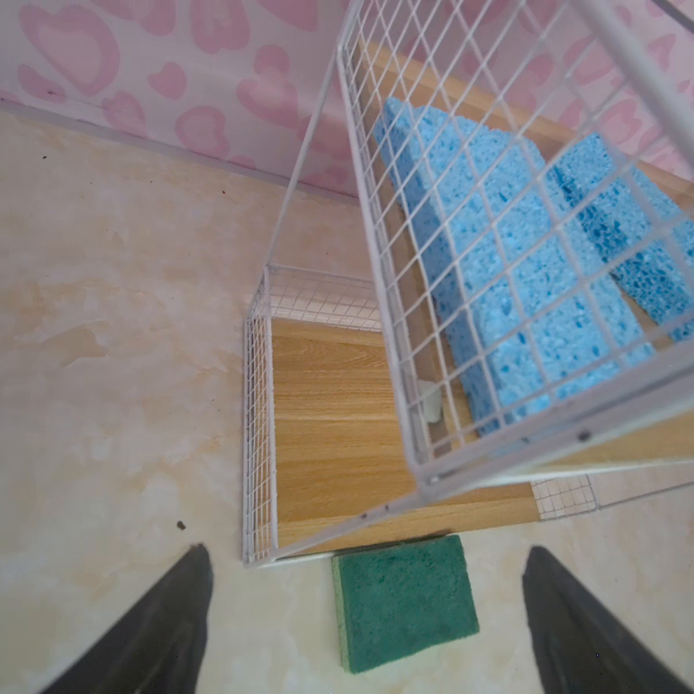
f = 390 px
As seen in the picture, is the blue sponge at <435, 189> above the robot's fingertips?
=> Yes.
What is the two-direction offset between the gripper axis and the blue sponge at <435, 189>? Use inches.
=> The sideways and vertical offset from the gripper's axis to the blue sponge at <435, 189> is 0.8 in right and 2.9 in up.
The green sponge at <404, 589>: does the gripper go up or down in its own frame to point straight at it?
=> In the tool frame, the vertical direction toward the green sponge at <404, 589> is down.
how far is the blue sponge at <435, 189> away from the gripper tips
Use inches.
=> The fingertips are 4.1 in from the blue sponge at <435, 189>.
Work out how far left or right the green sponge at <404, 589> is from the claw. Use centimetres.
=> 2.8 cm right or so.
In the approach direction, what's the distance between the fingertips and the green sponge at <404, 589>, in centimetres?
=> Roughly 12.8 cm ahead of the tips.
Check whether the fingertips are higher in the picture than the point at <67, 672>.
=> Yes.
